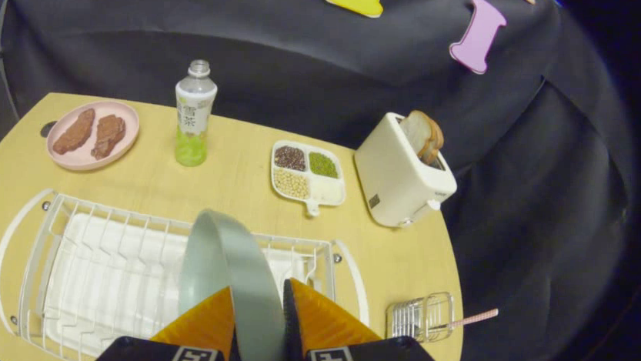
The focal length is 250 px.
In this image, the depth of the point at 330,249 is roughly 341 millimetres.
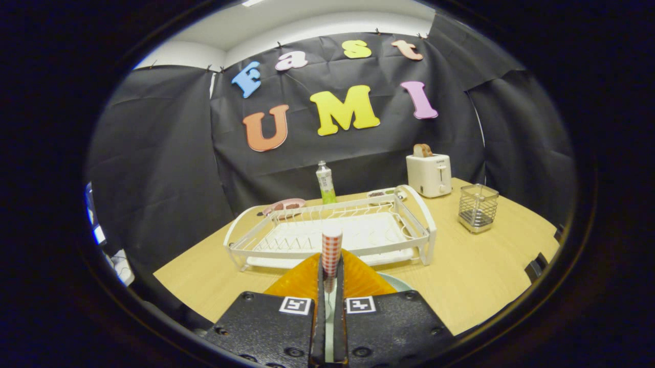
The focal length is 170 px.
In this image, the depth of the pink dish at 284,205 is roughly 782 millimetres.
